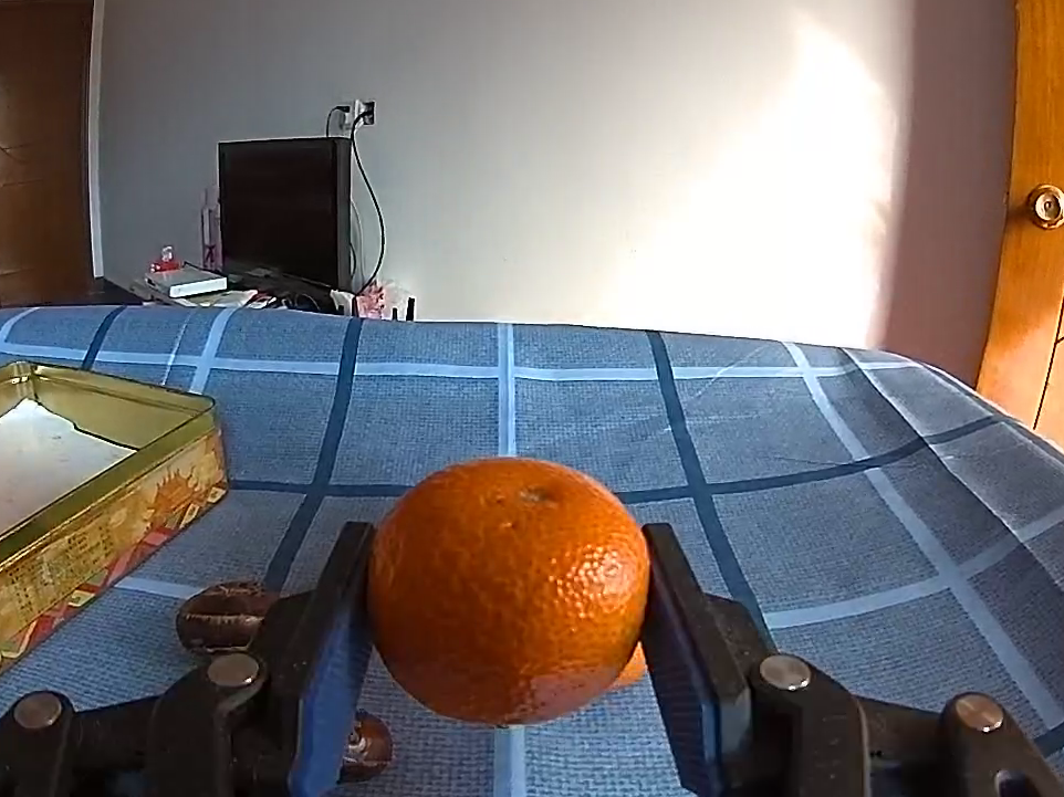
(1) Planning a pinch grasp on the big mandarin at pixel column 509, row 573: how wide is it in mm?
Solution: 42mm
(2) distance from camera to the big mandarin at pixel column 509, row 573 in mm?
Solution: 92mm
